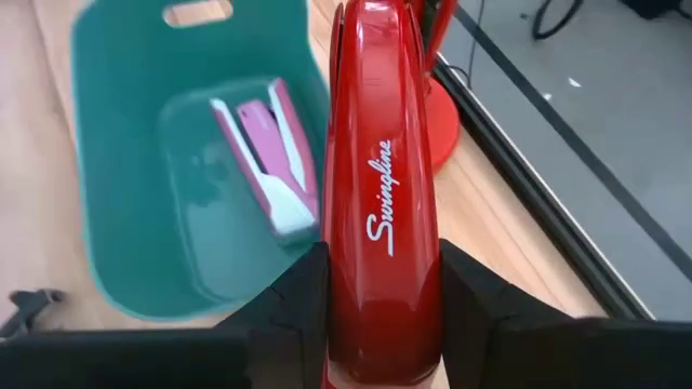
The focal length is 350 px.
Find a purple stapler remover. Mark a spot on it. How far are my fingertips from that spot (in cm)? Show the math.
Where the fingertips would meet: at (377, 256), depth ≈ 10.9 cm
Purple stapler remover: at (273, 152), depth ≈ 32.7 cm
Ahead = object depth - fingertip depth = 32.7 - 10.9 = 21.8 cm
Right of the fingertips ≈ -7.7 cm
Down from the fingertips ≈ -6.0 cm
Straight-line distance = √(ahead² + right² + down²) = √(21.8² + (-7.7)² + (-6.0)²) = 23.9 cm
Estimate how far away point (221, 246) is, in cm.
31.9
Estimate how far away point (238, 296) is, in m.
0.301
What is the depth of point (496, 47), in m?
1.718
